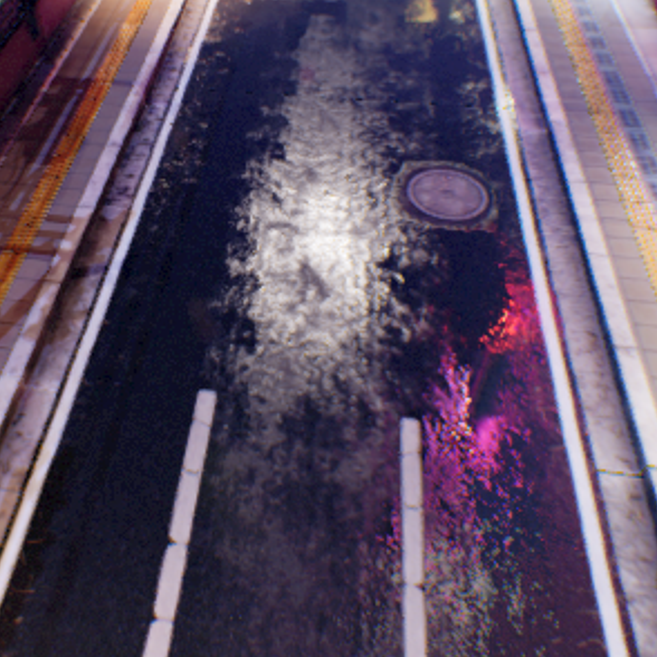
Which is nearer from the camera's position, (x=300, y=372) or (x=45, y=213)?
(x=300, y=372)

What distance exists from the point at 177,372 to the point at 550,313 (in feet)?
14.3

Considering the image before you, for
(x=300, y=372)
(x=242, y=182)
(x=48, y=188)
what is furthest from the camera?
(x=242, y=182)

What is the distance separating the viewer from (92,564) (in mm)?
6617

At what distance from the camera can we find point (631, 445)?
26.2ft

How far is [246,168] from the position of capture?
1023cm

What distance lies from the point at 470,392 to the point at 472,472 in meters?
0.92

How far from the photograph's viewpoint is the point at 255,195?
988 centimetres

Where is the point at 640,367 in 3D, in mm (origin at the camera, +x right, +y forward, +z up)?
(3112, 8369, -308)

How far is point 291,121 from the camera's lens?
36.2 feet

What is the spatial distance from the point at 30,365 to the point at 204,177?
3843mm

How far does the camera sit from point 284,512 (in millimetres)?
7147

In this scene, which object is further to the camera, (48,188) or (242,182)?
(242,182)

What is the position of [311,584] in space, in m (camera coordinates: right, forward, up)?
(-0.23, 6.79, -2.18)

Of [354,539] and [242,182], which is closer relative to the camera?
[354,539]

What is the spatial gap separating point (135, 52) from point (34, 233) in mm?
4699

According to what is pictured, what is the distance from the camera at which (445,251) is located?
9.50m

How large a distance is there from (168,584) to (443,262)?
503 centimetres

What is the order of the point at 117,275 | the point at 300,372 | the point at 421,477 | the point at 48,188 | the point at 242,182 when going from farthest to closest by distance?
the point at 242,182 → the point at 48,188 → the point at 117,275 → the point at 300,372 → the point at 421,477

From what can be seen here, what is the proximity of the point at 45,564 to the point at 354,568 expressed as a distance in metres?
2.77

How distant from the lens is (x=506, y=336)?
8.73m

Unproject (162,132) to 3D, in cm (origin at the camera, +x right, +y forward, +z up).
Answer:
(-261, 1062, 306)

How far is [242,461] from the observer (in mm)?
7411
